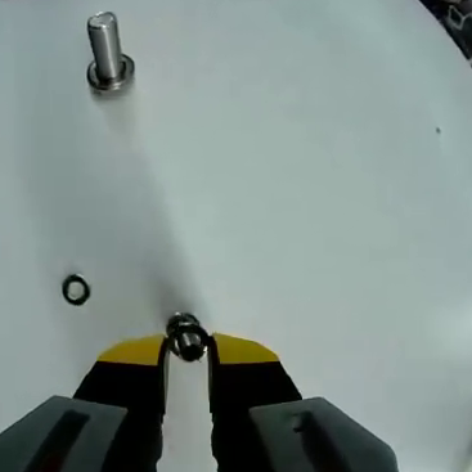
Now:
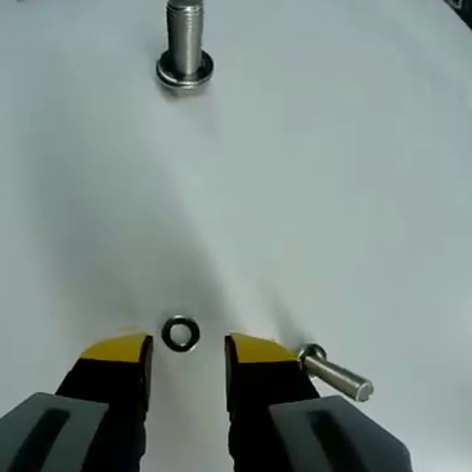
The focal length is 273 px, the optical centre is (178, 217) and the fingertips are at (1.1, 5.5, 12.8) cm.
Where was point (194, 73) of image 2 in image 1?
[114, 79]
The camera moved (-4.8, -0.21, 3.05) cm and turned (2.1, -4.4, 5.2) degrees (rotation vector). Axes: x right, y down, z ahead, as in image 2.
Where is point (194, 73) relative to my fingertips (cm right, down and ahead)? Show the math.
Match in image 1: (114, 79)
Lens distortion: too large to triangulate
Estimated depth ≈ 14.6 cm
Right of the camera ≈ 1.0 cm
Down from the camera ≈ -8.5 cm
From the fingertips = (right, down, depth) - fingertips = (1.0, -8.5, 14.6) - (1.1, 5.5, 12.8) = (-0.1, -14.0, 1.8) cm
Would the fingertips close on that exact spot? no
